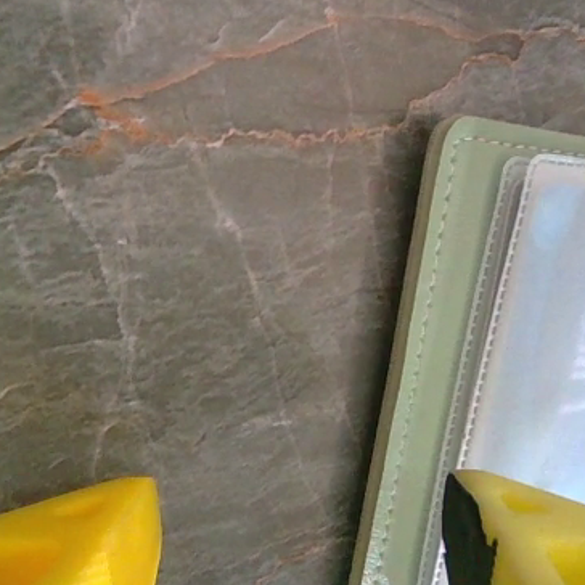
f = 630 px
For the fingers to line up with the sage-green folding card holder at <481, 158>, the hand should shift 0.028 m right.
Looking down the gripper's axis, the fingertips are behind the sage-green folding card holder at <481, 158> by 0.029 m.
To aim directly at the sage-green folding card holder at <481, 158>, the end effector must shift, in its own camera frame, up.
